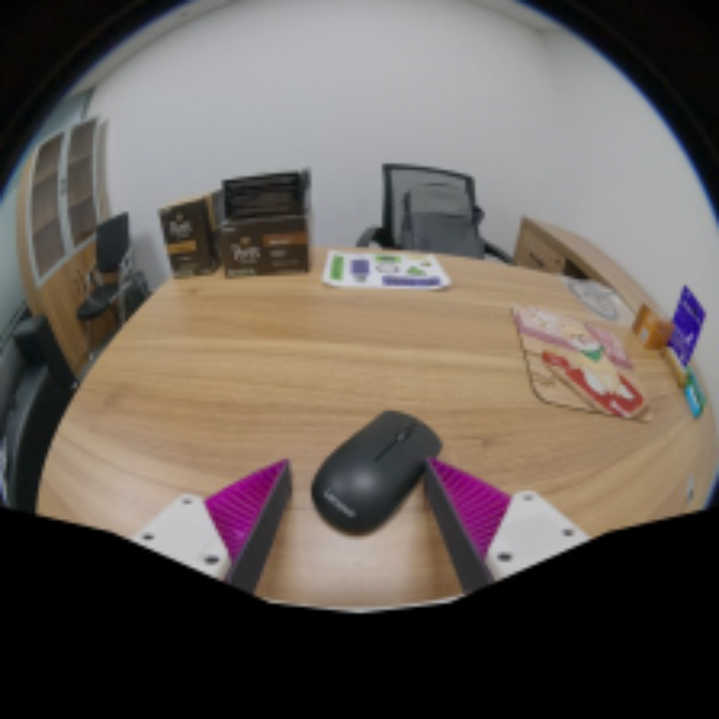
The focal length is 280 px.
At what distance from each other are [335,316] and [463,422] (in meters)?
0.20

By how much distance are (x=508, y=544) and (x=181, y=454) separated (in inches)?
9.50

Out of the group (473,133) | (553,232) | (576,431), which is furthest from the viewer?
(473,133)

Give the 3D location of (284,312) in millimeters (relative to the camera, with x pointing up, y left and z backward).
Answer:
(59, 98, -353)

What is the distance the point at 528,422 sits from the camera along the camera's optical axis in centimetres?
23.4

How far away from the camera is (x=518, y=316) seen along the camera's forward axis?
36.6 cm

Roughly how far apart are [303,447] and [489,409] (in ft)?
0.57

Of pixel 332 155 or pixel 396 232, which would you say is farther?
pixel 332 155

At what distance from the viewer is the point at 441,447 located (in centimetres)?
20.6

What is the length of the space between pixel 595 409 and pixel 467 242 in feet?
2.99

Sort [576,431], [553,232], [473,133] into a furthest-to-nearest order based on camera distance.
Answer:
[473,133]
[553,232]
[576,431]

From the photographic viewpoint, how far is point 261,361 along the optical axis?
28.5 cm

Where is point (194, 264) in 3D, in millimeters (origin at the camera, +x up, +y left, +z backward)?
(169, 299, -423)

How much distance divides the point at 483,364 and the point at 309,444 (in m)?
0.20

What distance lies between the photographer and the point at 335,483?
0.16m

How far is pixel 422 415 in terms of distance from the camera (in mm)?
241

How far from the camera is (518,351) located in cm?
31.2

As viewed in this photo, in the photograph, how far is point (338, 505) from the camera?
156 mm

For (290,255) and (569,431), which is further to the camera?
(290,255)

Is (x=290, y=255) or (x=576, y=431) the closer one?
(x=576, y=431)

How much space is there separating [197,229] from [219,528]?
18.35 inches

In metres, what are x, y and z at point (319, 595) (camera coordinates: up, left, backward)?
(-0.151, 0.026, -0.128)

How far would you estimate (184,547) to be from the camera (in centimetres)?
6.1
